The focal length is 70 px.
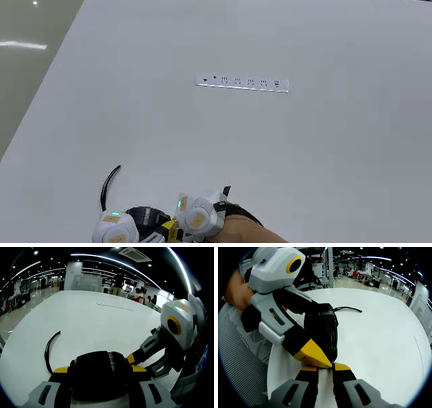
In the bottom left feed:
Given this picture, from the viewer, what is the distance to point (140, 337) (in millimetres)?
266

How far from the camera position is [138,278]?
4.75 m

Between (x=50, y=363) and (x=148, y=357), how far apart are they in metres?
0.21

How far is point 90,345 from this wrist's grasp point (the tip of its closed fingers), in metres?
0.08

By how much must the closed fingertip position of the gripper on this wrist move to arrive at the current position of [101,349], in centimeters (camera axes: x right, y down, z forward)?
(-0.9, -1.2, 6.7)

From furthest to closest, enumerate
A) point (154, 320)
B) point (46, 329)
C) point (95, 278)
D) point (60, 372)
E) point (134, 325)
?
point (95, 278), point (154, 320), point (134, 325), point (46, 329), point (60, 372)

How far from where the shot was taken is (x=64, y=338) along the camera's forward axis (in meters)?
0.18

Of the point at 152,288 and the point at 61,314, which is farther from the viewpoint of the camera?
the point at 152,288

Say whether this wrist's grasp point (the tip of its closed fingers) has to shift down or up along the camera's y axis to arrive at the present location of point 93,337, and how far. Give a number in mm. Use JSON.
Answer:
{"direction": "up", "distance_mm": 43}

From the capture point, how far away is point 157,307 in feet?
13.73

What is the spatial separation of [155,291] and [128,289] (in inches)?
118.49

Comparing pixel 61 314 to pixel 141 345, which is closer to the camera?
pixel 141 345

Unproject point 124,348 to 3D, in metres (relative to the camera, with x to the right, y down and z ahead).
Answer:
(0.064, 0.050, 0.201)

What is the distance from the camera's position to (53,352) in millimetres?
138

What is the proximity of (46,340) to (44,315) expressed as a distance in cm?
16.5

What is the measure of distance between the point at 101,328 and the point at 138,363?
16.6 cm

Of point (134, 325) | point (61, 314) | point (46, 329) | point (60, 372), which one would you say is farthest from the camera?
point (134, 325)

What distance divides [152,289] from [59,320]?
7587 millimetres

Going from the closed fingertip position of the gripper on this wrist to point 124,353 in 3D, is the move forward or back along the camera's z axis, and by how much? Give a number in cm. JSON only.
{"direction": "forward", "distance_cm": 7.1}

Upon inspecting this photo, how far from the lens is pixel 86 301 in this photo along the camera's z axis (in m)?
0.46

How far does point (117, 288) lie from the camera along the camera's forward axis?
2741 mm

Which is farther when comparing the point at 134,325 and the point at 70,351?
the point at 134,325

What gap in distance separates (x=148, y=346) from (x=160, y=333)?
3.8 cm

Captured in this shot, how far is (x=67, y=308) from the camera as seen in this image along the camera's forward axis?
32.5 centimetres

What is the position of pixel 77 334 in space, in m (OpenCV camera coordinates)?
(-0.076, 0.009, 0.203)

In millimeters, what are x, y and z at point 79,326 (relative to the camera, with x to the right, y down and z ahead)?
(-83, -21, 236)

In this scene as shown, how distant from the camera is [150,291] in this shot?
15.840 feet
